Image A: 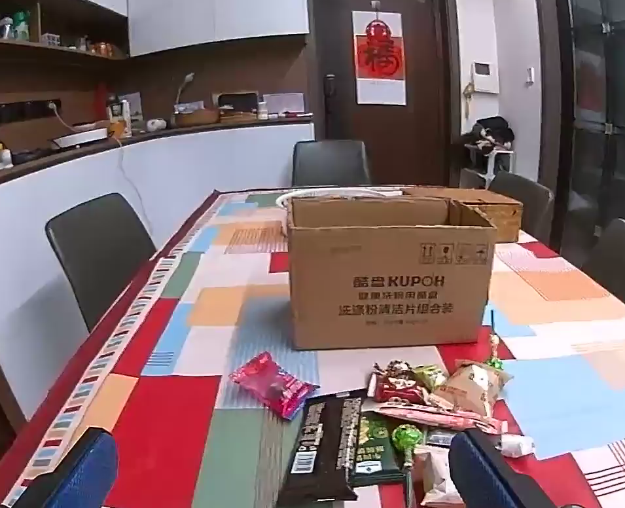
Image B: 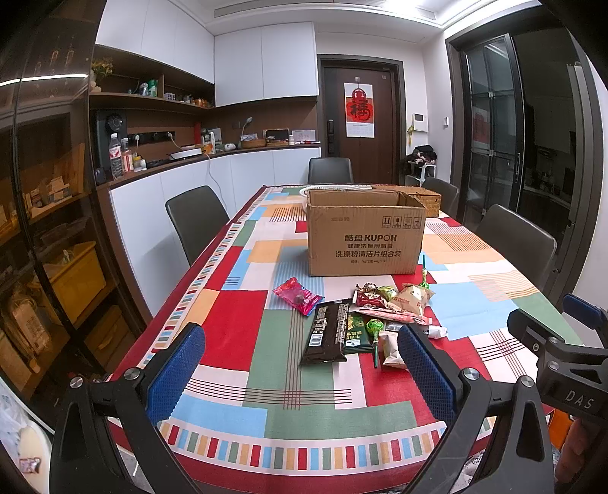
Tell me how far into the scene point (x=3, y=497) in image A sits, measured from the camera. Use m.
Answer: In camera coordinates, point (x=3, y=497) in image A has a depth of 0.23 m.
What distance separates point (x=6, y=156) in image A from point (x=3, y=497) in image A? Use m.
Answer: The real-world distance between point (x=6, y=156) in image A and point (x=3, y=497) in image A is approximately 1.43 m.
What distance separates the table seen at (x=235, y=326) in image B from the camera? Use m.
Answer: The photo places the table seen at (x=235, y=326) in image B at a depth of 0.36 m.
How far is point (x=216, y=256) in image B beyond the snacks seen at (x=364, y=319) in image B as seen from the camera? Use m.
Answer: Relative to the snacks seen at (x=364, y=319) in image B, point (x=216, y=256) in image B is further back by 0.22 m.
